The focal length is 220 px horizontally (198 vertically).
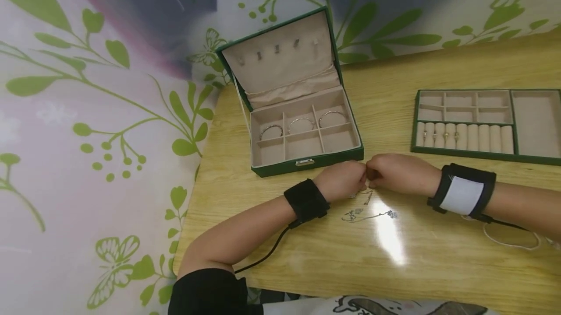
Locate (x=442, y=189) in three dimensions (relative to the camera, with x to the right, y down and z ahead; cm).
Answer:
(21.8, 4.8, 29.6)

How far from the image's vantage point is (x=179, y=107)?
0.52m

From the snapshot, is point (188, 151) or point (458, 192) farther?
point (188, 151)

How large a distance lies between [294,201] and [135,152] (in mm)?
300

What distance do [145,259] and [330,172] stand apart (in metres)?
0.39

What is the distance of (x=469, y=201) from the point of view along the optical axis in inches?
10.86

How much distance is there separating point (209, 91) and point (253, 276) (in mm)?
536

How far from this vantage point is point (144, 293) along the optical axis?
0.41 metres

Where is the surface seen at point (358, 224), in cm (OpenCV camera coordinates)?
(14.1, 13.5, 40.3)

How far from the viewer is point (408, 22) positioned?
43.8cm

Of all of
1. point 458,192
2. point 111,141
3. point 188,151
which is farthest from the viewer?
point 188,151

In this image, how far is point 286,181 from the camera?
0.49 metres

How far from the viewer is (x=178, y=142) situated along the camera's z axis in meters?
0.49

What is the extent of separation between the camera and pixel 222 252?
1.013 ft

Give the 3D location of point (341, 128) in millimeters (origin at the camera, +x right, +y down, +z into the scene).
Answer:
(134, -72, 484)

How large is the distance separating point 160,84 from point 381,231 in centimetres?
55.3

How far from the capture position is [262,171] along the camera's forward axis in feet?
1.63

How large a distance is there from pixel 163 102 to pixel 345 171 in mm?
413

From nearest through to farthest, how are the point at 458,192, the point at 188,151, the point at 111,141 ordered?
the point at 458,192 < the point at 111,141 < the point at 188,151

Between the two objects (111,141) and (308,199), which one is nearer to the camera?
(308,199)

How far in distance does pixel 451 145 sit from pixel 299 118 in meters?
0.31

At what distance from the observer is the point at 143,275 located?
0.41 m
